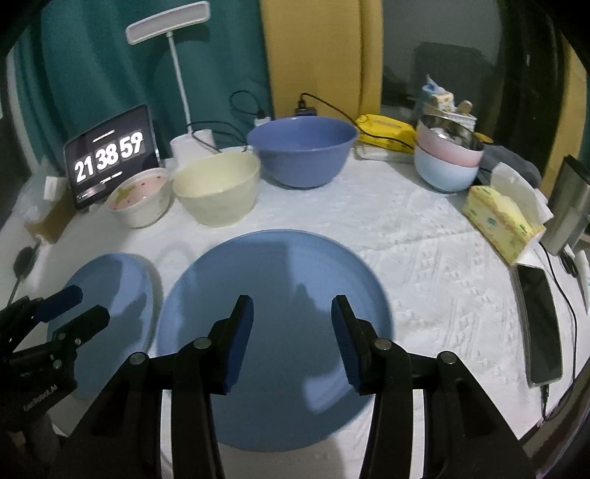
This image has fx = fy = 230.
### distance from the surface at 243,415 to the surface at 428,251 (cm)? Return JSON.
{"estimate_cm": 25.5}

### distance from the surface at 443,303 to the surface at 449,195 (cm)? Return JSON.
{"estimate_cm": 21.2}

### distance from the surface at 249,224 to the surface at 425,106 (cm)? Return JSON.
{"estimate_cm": 44.5}

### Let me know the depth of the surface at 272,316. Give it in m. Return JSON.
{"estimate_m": 0.195}

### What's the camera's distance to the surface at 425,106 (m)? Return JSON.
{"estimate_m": 0.367}

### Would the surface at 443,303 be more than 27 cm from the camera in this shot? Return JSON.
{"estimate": false}

